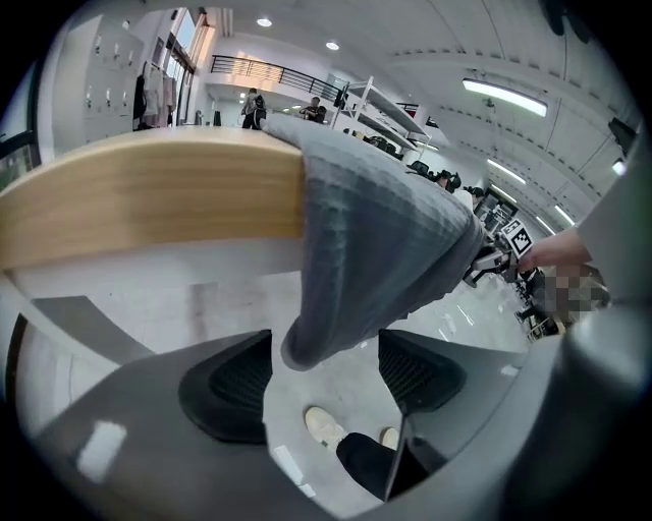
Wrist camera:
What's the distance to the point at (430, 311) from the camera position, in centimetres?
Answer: The depth is 113.9 cm.
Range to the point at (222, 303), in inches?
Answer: I'd estimate 27.5 in.
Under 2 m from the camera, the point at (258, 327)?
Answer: yes
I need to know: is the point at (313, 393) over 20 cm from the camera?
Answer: yes
